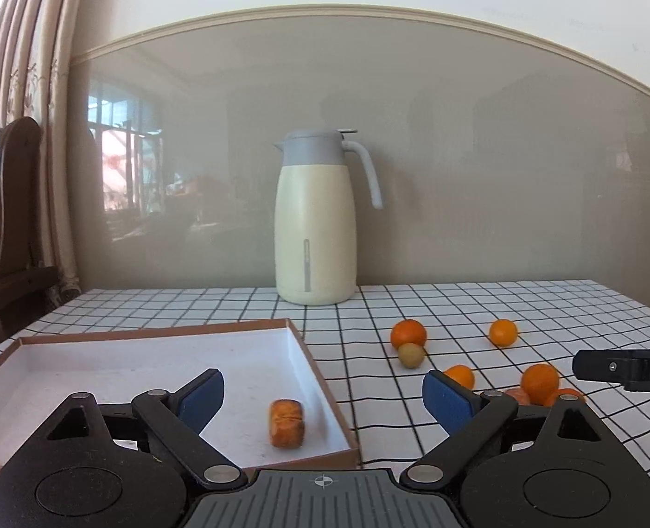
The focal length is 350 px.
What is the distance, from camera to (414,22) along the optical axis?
0.566 meters

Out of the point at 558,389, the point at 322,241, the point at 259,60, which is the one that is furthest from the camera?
the point at 259,60

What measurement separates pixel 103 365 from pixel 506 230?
2.385 feet

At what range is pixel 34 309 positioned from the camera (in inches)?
20.46

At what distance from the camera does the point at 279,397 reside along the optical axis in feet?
0.956

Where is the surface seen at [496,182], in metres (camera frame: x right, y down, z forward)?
(0.347, -0.171, 0.631)

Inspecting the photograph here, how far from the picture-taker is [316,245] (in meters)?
0.511

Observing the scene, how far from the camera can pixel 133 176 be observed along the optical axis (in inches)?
24.47

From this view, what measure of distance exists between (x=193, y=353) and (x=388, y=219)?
438 millimetres

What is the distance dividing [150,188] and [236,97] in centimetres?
24.8

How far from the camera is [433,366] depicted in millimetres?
343

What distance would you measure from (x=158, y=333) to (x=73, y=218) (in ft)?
1.746

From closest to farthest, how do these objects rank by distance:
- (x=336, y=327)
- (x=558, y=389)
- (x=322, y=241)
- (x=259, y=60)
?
(x=558, y=389) < (x=336, y=327) < (x=322, y=241) < (x=259, y=60)

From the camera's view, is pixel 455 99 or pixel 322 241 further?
pixel 455 99

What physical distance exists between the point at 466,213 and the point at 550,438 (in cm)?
64.0

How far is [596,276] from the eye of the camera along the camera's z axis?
66.7 centimetres

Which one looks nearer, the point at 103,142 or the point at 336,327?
the point at 336,327

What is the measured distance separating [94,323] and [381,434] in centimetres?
45.5

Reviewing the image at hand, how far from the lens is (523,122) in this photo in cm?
60.5

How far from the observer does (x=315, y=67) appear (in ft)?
1.932

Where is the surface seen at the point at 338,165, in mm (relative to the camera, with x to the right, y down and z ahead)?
(21, -150, 513)

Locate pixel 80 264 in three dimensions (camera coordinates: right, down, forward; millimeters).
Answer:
(-558, -11, 653)
